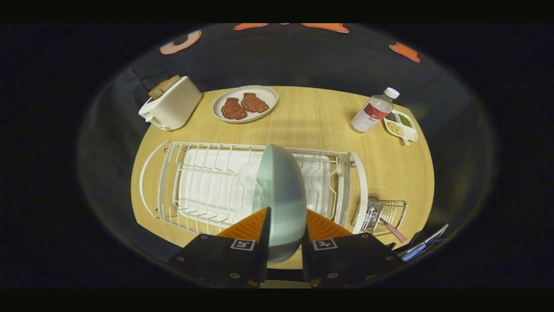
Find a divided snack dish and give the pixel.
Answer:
[401,125]

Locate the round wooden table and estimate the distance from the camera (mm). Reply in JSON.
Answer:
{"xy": [311, 121], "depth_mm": 358}

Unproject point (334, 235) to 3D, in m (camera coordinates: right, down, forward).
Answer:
(0.038, 0.061, 0.083)

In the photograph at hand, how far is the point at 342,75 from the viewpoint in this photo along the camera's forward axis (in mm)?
365

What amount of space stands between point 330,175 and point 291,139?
0.135 metres

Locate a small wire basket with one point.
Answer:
(385, 214)

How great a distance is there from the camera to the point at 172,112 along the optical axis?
0.294 meters

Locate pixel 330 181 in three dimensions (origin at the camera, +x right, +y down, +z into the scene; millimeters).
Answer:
(108, 50, 299)

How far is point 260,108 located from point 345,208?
341 millimetres

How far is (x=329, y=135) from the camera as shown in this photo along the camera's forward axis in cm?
34.3

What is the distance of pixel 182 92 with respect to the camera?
0.307 meters

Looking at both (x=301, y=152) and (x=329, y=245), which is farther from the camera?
(x=301, y=152)

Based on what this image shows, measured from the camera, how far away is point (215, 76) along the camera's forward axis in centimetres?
39.9

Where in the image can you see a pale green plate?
(280, 195)

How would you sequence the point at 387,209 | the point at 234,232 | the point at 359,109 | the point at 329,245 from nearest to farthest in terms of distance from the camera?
the point at 329,245
the point at 234,232
the point at 387,209
the point at 359,109

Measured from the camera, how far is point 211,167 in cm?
32.3

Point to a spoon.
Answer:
[394, 232]

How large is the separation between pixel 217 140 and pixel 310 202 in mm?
289

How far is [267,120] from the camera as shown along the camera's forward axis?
0.362m

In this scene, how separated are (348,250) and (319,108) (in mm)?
398

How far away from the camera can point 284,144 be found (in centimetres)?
33.7

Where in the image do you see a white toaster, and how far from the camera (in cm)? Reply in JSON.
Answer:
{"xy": [172, 104], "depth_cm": 28.2}

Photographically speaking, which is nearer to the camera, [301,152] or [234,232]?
[234,232]
